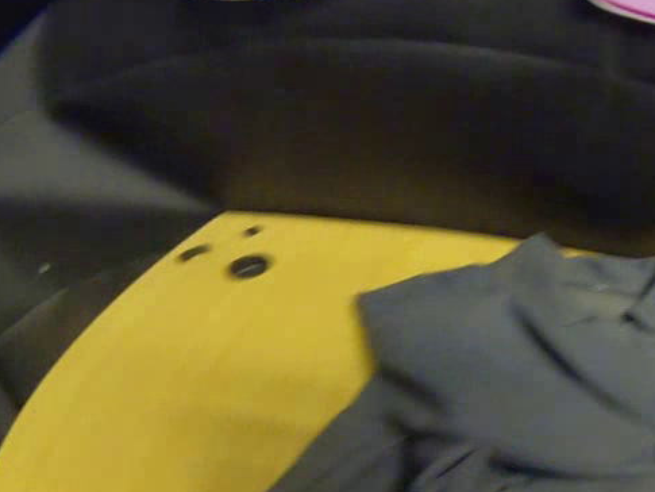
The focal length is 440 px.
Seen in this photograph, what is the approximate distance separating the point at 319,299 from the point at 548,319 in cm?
21.9

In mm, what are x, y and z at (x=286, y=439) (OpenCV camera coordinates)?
(-37, 141, 270)

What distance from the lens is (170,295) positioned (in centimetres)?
48.5

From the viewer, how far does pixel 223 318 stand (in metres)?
0.421

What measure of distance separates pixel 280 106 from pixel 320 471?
395 millimetres

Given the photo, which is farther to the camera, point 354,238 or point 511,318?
point 354,238

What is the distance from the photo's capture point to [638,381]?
0.255 m

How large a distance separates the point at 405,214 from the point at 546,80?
240mm

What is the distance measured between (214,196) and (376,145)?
0.260m

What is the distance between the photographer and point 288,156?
1.669 feet

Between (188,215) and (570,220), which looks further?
(188,215)

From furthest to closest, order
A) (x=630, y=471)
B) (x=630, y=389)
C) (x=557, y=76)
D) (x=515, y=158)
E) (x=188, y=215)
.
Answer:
(x=188, y=215) > (x=515, y=158) > (x=557, y=76) > (x=630, y=389) > (x=630, y=471)

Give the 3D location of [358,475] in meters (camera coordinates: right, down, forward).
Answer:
(0.008, 0.156, 0.235)

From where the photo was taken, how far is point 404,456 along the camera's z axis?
0.238 meters

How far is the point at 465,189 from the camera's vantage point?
453 millimetres

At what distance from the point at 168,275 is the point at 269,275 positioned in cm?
15.3

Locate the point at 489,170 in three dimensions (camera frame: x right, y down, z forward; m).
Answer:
(0.158, -0.092, 0.423)

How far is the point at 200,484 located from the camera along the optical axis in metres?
0.247

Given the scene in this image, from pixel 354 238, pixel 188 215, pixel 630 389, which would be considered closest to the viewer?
pixel 630 389

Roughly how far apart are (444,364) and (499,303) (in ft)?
0.333

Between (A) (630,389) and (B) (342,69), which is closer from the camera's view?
(A) (630,389)

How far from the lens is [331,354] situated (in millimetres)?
344

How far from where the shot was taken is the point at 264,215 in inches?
24.84
